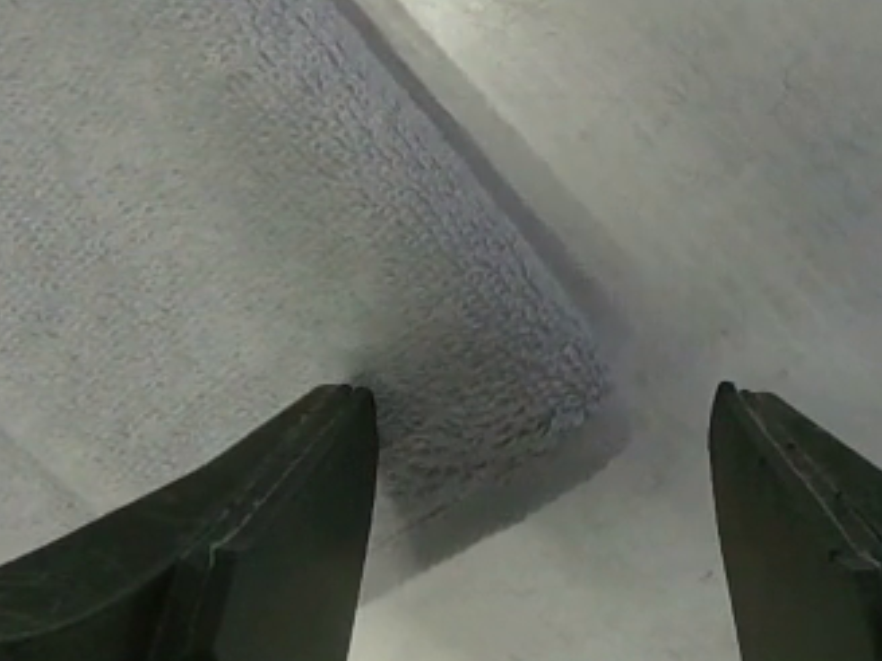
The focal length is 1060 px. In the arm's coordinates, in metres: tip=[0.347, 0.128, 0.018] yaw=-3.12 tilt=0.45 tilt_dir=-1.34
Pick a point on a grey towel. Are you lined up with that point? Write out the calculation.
Grey towel: pixel (60, 184)
Spot straight below the gripper: (530, 358)
Offset right in the image: about -0.072 m
Offset up in the image: about 0.024 m
Image right, in the arm's axes = (cos(yaw), sin(yaw)) = (cos(-3.12), sin(-3.12)) = (-1.000, -0.022)
Image up, in the arm's axes = (-sin(yaw), cos(yaw)) = (0.022, -1.000)
Move = offset right * image right + offset up * image up = -0.072 * (-1.000, -0.022) + 0.024 * (0.022, -1.000) = (0.073, -0.022) m
Goal = tip + move = (0.347, 0.128) + (0.073, -0.022) = (0.420, 0.106) m
Distance to move = sqrt(0.073^2 + (-0.022)^2) = 0.076 m
Lined up (within 0.02 m)? 0.076 >= 0.02, so no
